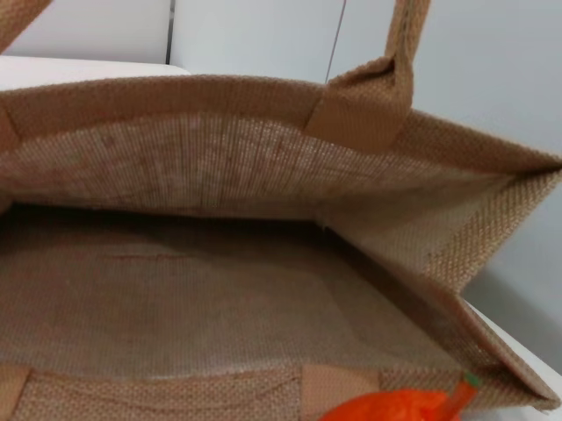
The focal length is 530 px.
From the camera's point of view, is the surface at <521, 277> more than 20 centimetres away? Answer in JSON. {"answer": true}
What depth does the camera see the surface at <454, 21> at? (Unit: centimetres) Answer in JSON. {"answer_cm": 39.9}
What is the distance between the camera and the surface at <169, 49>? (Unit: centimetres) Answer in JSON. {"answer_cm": 87.7}
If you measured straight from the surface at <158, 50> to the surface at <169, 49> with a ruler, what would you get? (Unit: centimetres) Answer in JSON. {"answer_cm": 1.7}
